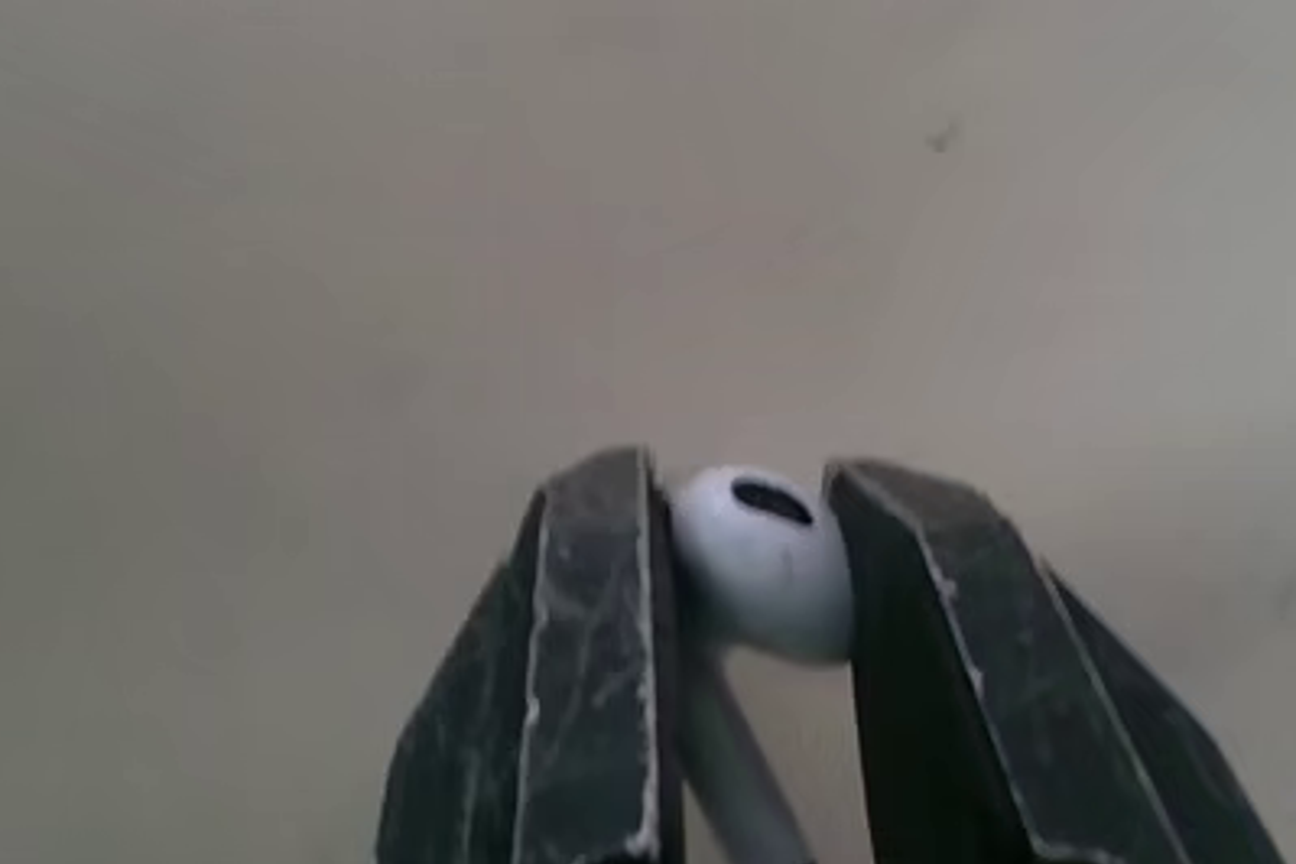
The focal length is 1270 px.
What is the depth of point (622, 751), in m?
0.063
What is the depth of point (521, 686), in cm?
6.7
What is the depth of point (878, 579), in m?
0.083
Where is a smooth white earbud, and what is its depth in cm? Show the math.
Location: (761, 540)
Opposite edges: (763, 472), (763, 651)
Size in pixels = 651 − 472 = 179 px
True size ≈ 1.3 cm
Distance from the camera = focal length × true size ÷ size in pixels = 1270 × 1.3 ÷ 179 = 9.2 cm
